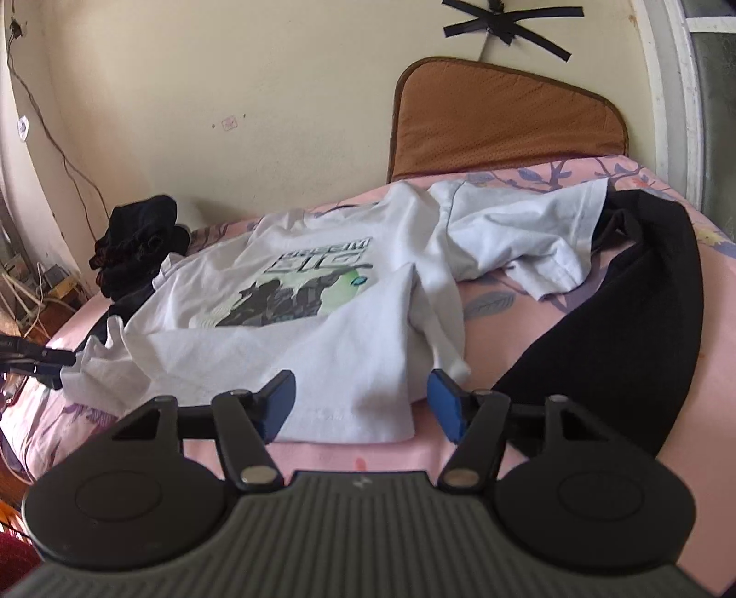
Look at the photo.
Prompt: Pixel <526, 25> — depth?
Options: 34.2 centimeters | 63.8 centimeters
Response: 34.2 centimeters

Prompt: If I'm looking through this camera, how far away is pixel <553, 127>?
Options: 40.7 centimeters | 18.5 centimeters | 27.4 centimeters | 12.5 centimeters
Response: 40.7 centimeters

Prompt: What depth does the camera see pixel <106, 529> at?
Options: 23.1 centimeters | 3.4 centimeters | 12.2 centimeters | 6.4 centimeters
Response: 3.4 centimeters

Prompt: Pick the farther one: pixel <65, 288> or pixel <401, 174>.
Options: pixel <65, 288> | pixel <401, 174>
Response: pixel <65, 288>

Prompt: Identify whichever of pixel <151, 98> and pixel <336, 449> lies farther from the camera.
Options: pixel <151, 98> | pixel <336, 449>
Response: pixel <151, 98>

